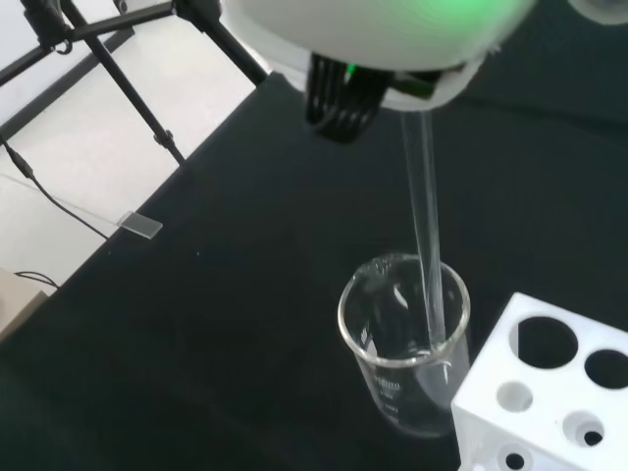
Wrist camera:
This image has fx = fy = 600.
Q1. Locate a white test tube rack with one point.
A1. (x=549, y=393)

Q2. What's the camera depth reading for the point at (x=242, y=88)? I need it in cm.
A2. about 192.9 cm

